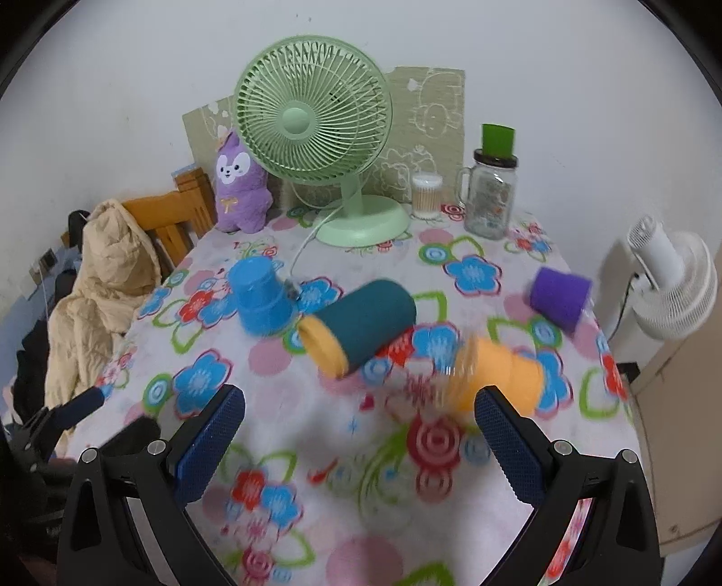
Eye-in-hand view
### In three-dimensional space, how far apart are the spot at x=315, y=423 and the spot at x=138, y=343 in inches?
12.7

### Distance of the spot at x=285, y=118 from the lens in inches?
10.5

### How far do you reckon the spot at x=345, y=205 is from the spot at x=530, y=117 in inches?
16.1

### distance camera the spot at x=335, y=74
(Unit: inches)
9.1

### Tell me how much more distant the spot at x=175, y=114 is than the spot at x=138, y=343. (Unit: inches)
3.6

### For this image, is the spot at x=345, y=205 less than 9 inches away from the camera? (yes/no)
no

### What's the depth of the spot at x=530, y=117 in this frame in inches?
14.2

### Say whether the spot at x=315, y=423 is located less than 20 inches from the camera that shot this. (yes/no)
yes

